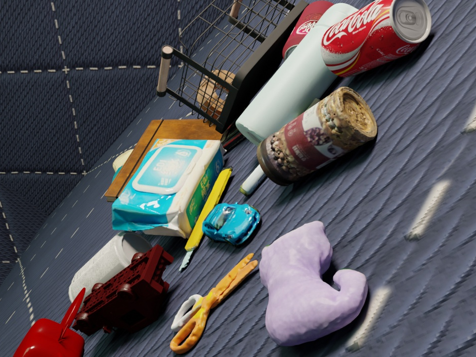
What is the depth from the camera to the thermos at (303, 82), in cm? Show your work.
Opposite edges: (356, 9), (248, 139)
True size parallel to the image plane ≈ 21.8 cm
Size in the image = sqrt((356 - 248)^2 + (139 - 9)^2) = 169 px
Focal length ≈ 450 px
Depth = focal length * true size / size in the image = 450 * 21.8 / 169 = 58.0 cm
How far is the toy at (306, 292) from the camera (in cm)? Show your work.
Opposite edges: (313, 221), (313, 340)
True size parallel to the image plane ≈ 8.6 cm
Size in the image = 340 - 221 = 119 px
Depth = focal length * true size / size in the image = 450 * 8.6 / 119 = 32.5 cm
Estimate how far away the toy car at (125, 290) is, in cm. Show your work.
Opposite edges: (72, 326), (172, 261)
True size parallel to the image plane ≈ 15.1 cm
Size in the image = sqrt((172 - 72)^2 + (326 - 261)^2) = 119 px
Depth = focal length * true size / size in the image = 450 * 15.1 / 119 = 57.1 cm
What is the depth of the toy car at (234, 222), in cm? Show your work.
Opposite edges: (202, 222), (259, 222)
True size parallel to the image plane ≈ 6.6 cm
Size in the image = 259 - 202 = 57 px
Depth = focal length * true size / size in the image = 450 * 6.6 / 57 = 52.1 cm
